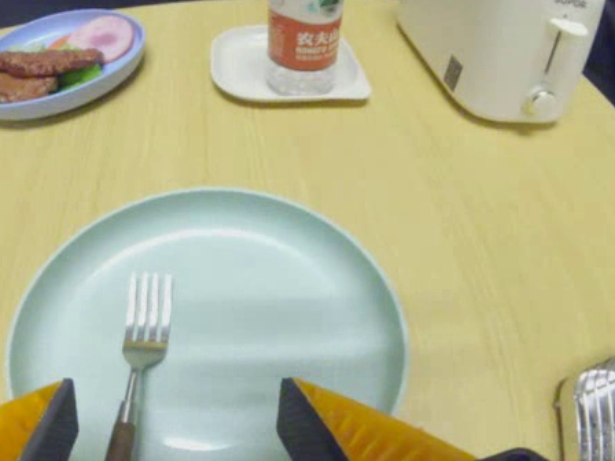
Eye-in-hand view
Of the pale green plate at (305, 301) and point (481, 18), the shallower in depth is the pale green plate at (305, 301).
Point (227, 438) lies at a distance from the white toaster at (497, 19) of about 36.8 cm.
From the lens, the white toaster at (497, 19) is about 28.7 cm away.
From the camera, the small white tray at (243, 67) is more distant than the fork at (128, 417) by 21.6 cm.
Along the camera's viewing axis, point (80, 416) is 18.6 cm out.
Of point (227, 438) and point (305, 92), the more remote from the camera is point (305, 92).
